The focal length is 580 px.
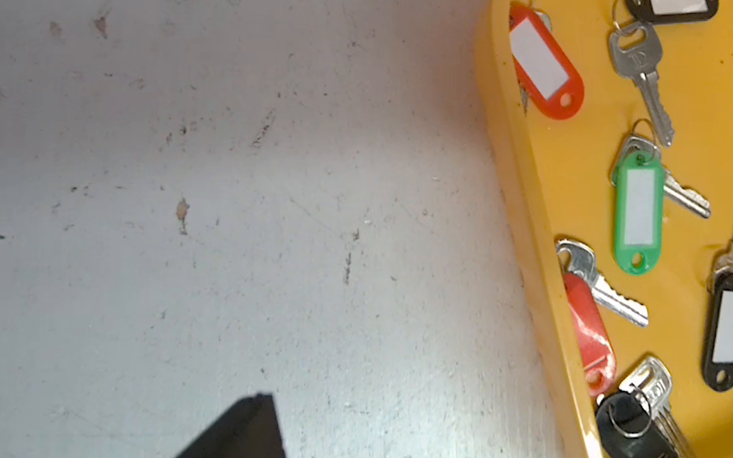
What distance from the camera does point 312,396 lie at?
22.8cm

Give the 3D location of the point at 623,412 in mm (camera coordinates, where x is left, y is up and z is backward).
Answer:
(-105, -70, -235)

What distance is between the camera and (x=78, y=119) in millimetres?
211

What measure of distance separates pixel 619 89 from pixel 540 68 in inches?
1.52

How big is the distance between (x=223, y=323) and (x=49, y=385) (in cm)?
4.9

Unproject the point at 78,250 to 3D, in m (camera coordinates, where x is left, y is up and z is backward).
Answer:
(0.085, -0.003, -0.216)

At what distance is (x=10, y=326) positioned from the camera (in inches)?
8.54

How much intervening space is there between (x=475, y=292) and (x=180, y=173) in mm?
110

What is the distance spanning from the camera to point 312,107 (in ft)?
0.709

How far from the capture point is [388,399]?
0.231 meters

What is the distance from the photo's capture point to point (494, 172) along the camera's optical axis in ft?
0.739

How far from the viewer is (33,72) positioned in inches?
8.21

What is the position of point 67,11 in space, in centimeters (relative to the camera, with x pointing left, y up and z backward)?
(9.2, 6.7, -20.7)

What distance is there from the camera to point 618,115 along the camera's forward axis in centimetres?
22.5

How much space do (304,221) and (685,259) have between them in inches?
6.28

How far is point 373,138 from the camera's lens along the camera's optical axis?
219mm

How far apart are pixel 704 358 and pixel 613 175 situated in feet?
0.287

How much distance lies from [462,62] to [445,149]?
3.3 cm
